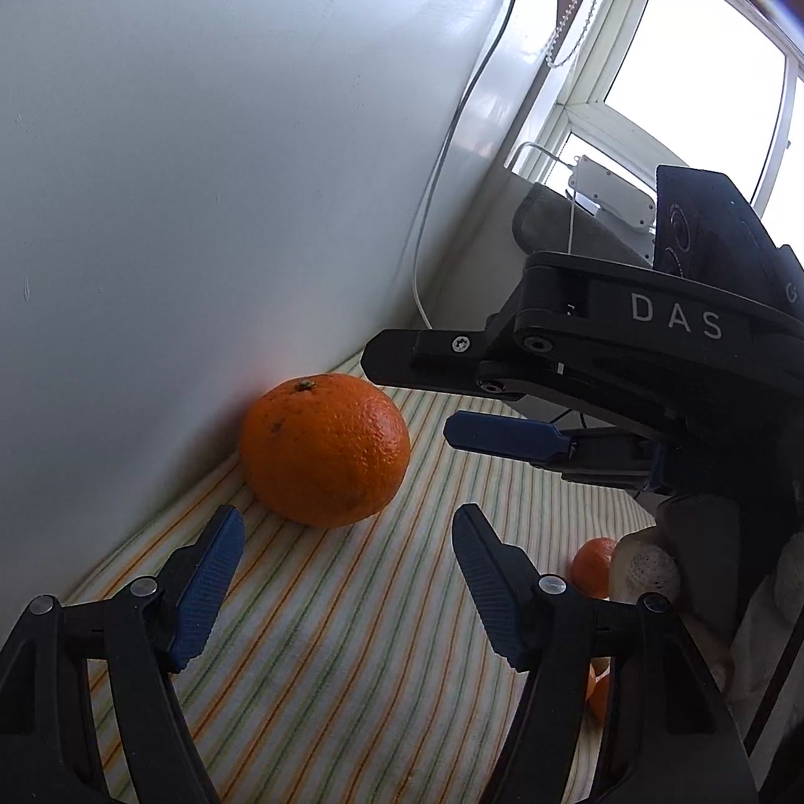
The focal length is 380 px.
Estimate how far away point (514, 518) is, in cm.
20.6
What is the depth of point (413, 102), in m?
0.12
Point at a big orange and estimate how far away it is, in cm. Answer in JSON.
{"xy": [325, 442], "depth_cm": 13.1}
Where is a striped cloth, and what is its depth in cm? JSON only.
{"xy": [349, 674], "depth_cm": 11.1}
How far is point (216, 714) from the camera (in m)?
0.09
